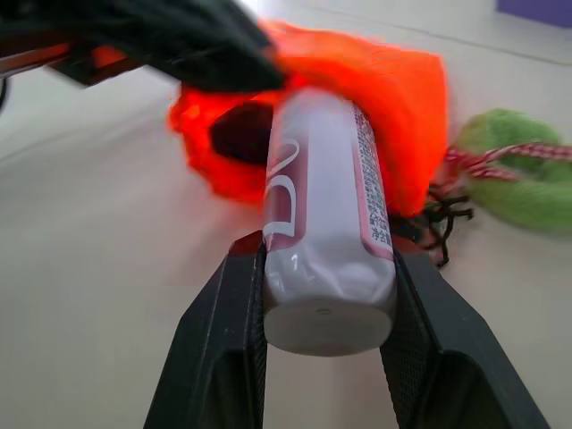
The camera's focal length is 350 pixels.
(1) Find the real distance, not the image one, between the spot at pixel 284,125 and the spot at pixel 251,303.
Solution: 5.9 centimetres
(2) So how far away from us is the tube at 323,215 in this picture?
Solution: 7.6 centimetres
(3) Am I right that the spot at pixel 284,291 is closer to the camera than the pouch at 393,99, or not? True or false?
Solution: true
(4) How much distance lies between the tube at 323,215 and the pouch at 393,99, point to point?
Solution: 5.0 centimetres
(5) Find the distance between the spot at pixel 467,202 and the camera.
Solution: 16.8 centimetres
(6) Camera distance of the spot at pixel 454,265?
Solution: 14.7 centimetres
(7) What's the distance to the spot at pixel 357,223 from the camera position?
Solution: 7.5 centimetres
